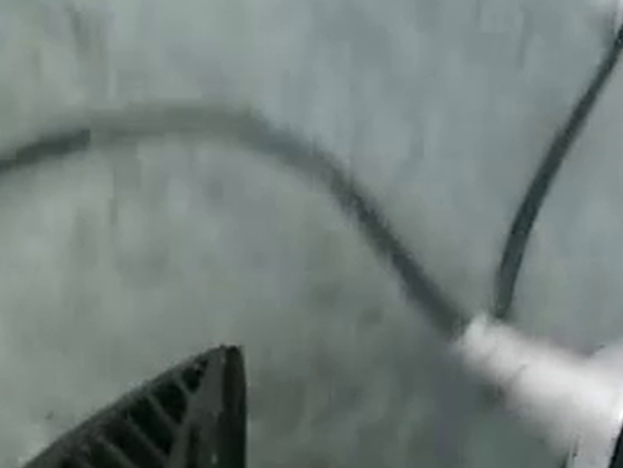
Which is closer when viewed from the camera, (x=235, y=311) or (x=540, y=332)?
(x=235, y=311)

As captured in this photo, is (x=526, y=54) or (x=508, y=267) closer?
(x=508, y=267)

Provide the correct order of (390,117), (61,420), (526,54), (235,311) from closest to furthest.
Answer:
(61,420) → (235,311) → (390,117) → (526,54)

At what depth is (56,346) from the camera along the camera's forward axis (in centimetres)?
20.2

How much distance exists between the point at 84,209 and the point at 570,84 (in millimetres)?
148

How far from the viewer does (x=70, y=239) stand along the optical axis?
20.9cm

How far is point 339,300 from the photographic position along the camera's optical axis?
23.5 cm

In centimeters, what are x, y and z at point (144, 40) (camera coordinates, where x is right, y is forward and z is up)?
(-3.7, 23.1, 4.3)

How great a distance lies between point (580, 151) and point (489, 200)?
38 mm

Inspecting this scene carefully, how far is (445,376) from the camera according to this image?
243 millimetres

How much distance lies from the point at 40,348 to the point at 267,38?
0.302 feet

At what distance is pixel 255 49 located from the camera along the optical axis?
244 millimetres

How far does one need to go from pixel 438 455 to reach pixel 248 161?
0.258 ft

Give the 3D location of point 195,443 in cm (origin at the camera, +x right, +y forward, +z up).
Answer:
(-1.2, 11.1, -2.2)

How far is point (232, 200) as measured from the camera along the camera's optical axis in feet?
0.75

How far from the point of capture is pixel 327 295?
234mm

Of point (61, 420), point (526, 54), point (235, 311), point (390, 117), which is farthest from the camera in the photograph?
point (526, 54)

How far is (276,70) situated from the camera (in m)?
0.25

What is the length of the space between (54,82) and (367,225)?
7.8 centimetres

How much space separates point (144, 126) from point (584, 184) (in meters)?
0.12

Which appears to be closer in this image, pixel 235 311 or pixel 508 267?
pixel 235 311

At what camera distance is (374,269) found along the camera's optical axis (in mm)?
242

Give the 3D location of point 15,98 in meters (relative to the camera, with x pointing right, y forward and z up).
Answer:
(-0.060, 0.212, 0.028)
